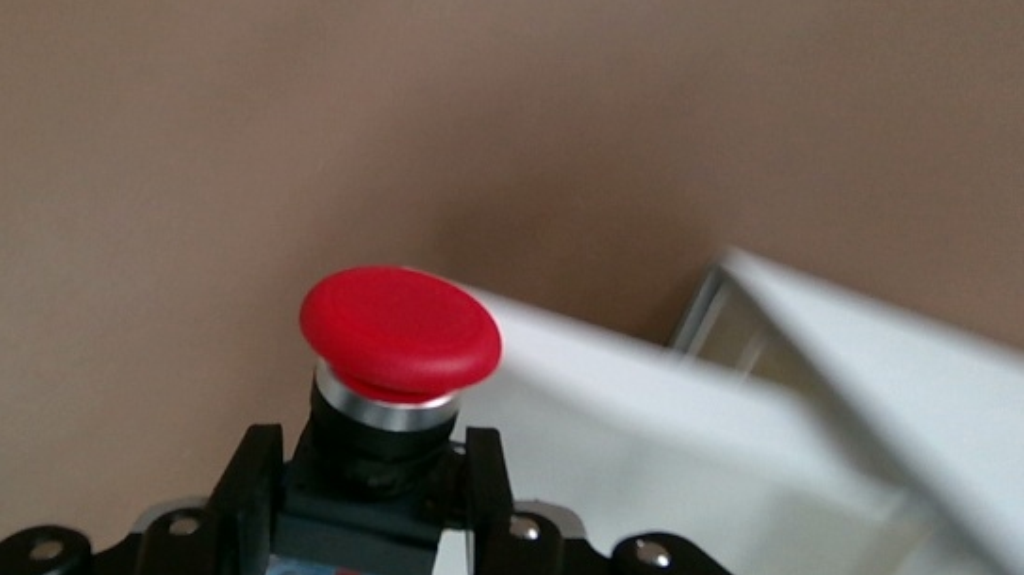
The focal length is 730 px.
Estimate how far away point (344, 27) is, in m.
0.391
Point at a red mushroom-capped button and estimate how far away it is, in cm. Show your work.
Pixel: (402, 334)
Opposite edges: (304, 334), (498, 334)
Size in pixels = 498 - 304 = 194 px
Physical size ~ 3.8 cm
Distance from the camera = focal length * physical size / size in pixels = 730 * 3.8 / 194 = 14.3 cm
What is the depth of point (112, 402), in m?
0.469
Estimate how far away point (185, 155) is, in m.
0.418
